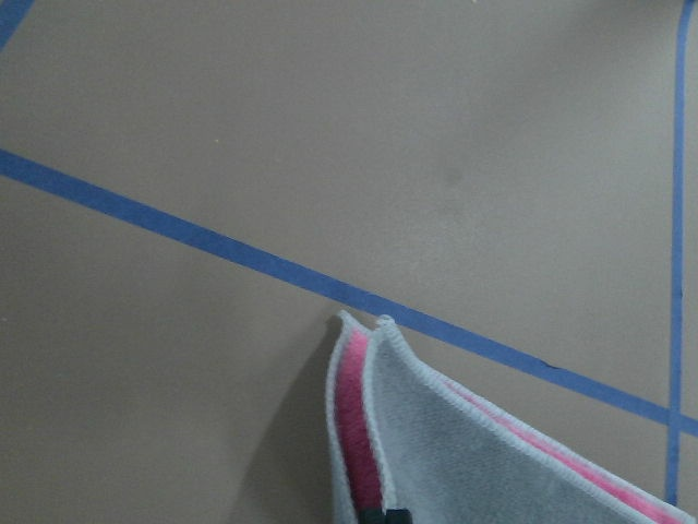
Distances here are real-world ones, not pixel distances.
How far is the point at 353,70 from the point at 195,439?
20.2 centimetres

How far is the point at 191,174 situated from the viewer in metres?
0.23

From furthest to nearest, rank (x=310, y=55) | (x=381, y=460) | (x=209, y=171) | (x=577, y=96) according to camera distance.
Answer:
(x=577, y=96) → (x=310, y=55) → (x=209, y=171) → (x=381, y=460)

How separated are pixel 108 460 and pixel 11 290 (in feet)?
0.25

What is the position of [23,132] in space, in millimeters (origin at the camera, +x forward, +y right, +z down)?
(209, -135, -55)

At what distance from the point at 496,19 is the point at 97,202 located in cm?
26.9

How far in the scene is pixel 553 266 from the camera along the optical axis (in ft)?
0.97

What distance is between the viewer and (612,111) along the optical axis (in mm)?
352

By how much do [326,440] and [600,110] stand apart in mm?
286

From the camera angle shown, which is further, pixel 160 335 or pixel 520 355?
pixel 520 355

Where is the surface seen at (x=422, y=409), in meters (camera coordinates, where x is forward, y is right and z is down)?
(0.228, 0.033, 0.066)

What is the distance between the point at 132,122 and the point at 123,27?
4.9cm

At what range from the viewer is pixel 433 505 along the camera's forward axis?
224 millimetres

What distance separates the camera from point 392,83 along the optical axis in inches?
11.24

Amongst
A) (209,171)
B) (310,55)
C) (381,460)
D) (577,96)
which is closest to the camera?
(381,460)

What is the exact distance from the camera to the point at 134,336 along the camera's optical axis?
206 millimetres

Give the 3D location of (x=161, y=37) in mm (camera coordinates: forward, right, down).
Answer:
(242, -89, -108)

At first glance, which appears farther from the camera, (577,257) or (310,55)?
(577,257)

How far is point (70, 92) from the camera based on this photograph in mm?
220

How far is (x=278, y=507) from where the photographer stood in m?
0.21

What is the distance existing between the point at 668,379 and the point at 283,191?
0.850ft

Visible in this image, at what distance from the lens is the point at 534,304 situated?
286mm

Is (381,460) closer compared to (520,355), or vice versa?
(381,460)
